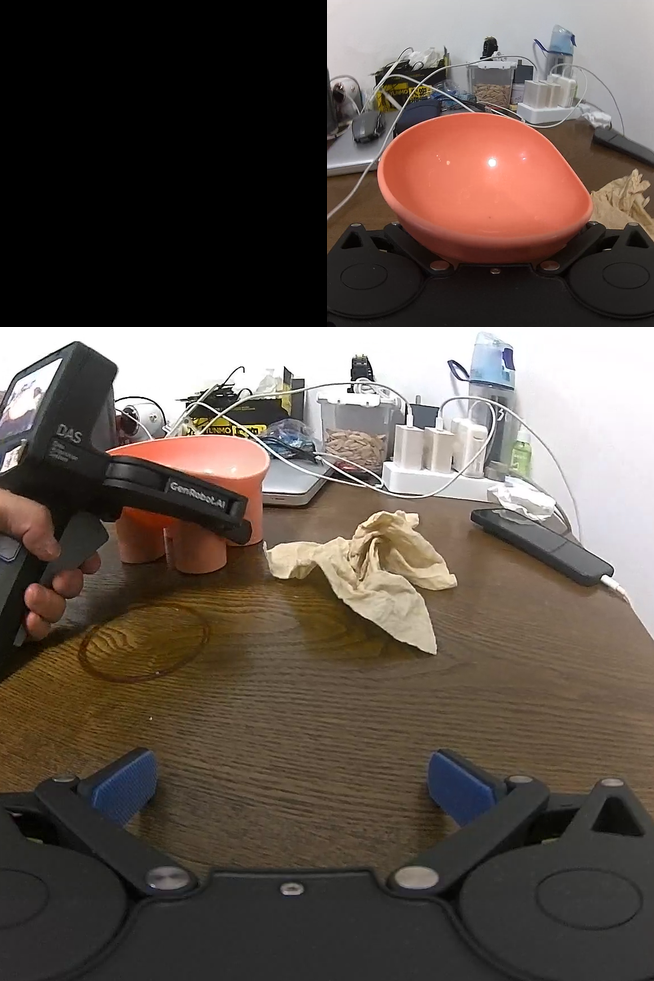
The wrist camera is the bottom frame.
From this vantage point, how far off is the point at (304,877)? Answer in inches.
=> Along the camera's viewing axis, the point at (304,877) is 2.3 inches out.
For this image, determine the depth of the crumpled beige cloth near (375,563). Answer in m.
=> Along the camera's viewing axis, the crumpled beige cloth near (375,563) is 0.245 metres out.
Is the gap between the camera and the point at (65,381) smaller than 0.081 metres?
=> no
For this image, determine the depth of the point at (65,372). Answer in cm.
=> Looking through the camera, the point at (65,372) is about 13.9 centimetres away.
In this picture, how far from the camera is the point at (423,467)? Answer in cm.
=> The point at (423,467) has a depth from the camera of 47.6 centimetres.
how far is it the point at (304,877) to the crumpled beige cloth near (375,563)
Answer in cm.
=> The distance of the point at (304,877) from the crumpled beige cloth near (375,563) is about 21.0 centimetres.
